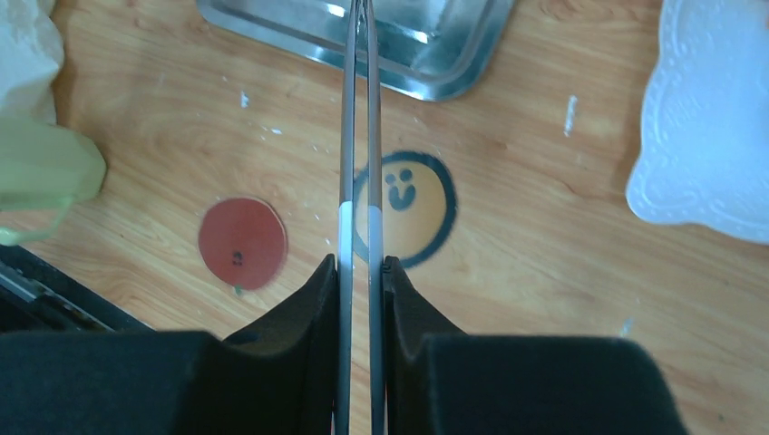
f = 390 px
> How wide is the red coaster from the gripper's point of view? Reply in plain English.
I'd put it at 8 centimetres.
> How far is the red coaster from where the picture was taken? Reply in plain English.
It's about 33 centimetres away.
